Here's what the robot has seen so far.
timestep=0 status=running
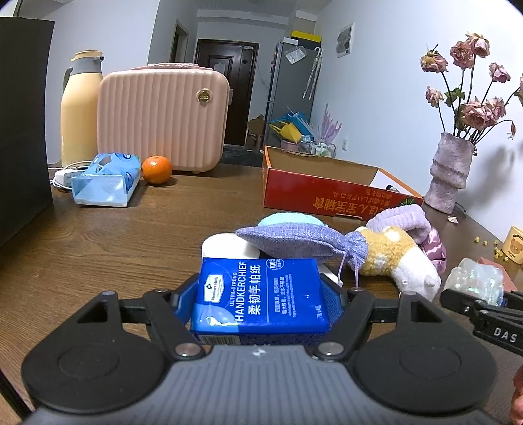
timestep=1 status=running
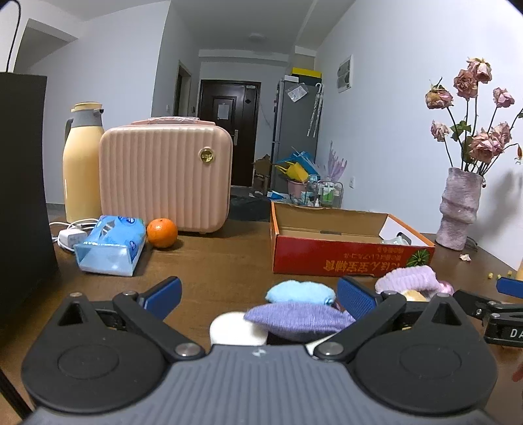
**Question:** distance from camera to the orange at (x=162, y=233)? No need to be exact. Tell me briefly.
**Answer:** Roughly 43 centimeters.

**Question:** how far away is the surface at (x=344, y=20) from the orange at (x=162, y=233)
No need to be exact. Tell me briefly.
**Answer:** About 278 centimeters, straight-line.

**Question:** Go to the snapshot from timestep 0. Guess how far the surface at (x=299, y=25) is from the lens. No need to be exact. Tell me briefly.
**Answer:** Roughly 280 centimeters.

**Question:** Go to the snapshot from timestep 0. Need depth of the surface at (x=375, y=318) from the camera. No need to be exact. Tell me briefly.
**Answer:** About 9 centimeters from the camera.

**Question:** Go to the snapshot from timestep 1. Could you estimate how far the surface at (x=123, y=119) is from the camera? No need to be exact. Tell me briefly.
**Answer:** Close to 228 centimeters.

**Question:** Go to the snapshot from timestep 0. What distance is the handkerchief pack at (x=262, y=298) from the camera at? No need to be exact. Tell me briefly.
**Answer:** I'd estimate 12 centimeters.

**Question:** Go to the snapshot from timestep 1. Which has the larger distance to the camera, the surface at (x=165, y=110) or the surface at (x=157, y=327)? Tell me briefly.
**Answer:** The surface at (x=165, y=110) is more distant.

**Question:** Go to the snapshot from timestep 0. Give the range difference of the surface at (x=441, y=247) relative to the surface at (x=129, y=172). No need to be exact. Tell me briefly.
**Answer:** Close to -10 centimeters.

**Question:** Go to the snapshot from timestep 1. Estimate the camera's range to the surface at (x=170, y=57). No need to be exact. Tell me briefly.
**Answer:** Around 244 centimeters.

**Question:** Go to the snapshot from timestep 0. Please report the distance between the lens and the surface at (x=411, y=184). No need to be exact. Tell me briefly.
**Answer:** The surface at (x=411, y=184) sits about 104 centimeters away.

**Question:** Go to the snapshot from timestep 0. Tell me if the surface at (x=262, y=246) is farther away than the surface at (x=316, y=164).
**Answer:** No.

